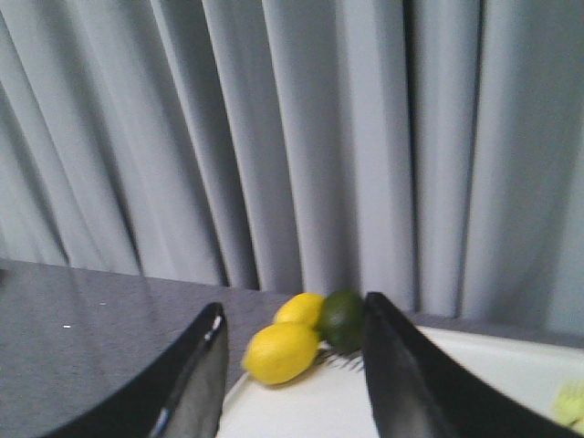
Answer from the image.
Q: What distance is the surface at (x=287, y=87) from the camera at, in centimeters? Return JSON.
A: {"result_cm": 58.2}
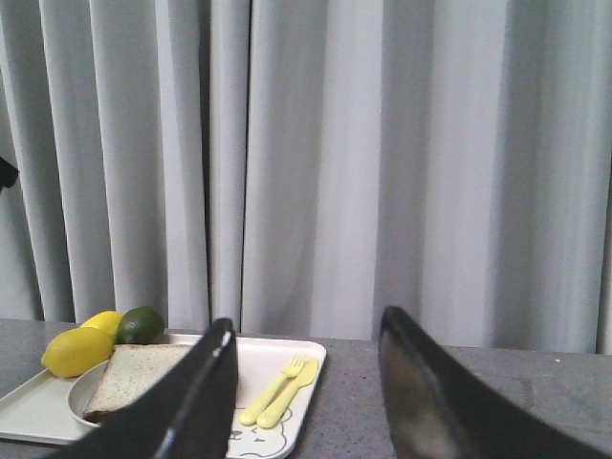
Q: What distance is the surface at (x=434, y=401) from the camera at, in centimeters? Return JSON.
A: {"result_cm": 7.6}
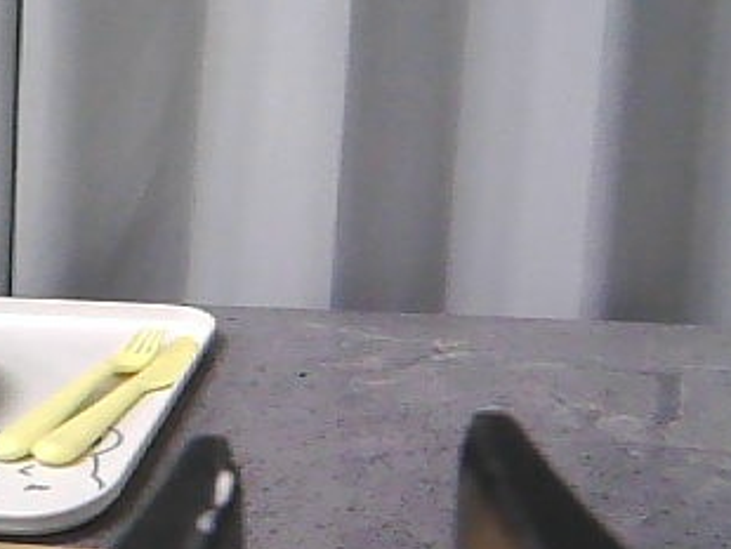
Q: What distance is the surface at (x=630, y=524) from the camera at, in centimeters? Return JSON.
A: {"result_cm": 51.0}
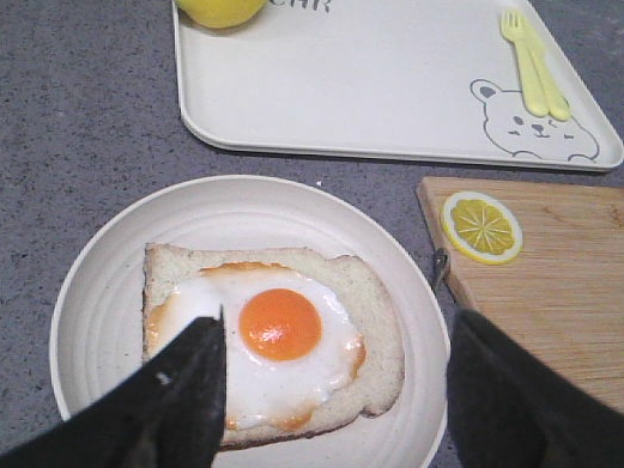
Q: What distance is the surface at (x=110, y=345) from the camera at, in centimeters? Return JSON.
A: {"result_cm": 29.1}
